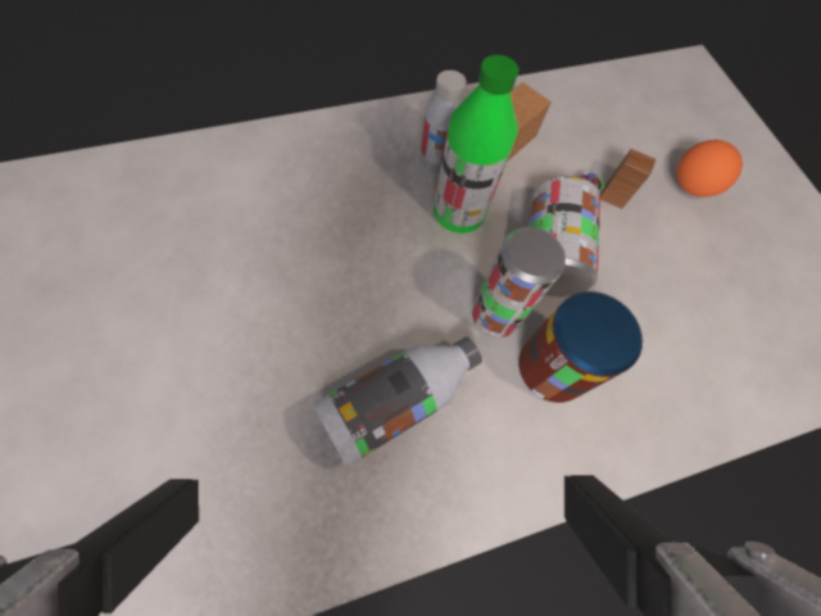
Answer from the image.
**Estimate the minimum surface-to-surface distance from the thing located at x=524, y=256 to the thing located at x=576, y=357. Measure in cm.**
1.6 cm

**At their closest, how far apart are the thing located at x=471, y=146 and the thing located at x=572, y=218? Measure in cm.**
4.3 cm

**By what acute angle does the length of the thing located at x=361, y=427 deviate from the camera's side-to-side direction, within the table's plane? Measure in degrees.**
32°

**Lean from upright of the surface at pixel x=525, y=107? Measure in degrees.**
90°

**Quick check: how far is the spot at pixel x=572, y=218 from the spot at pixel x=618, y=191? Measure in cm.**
12.7 cm

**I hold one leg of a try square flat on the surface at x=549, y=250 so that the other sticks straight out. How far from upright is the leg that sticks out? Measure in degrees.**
0°

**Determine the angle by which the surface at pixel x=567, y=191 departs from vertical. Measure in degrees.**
75°

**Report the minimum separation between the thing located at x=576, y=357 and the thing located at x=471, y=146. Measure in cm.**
14.2 cm

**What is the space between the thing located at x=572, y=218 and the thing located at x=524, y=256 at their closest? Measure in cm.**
1.5 cm

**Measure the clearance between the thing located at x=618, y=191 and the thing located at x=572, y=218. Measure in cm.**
4.4 cm

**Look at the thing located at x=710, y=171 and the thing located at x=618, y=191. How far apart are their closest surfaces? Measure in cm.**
5.6 cm

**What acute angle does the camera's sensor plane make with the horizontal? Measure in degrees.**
24°

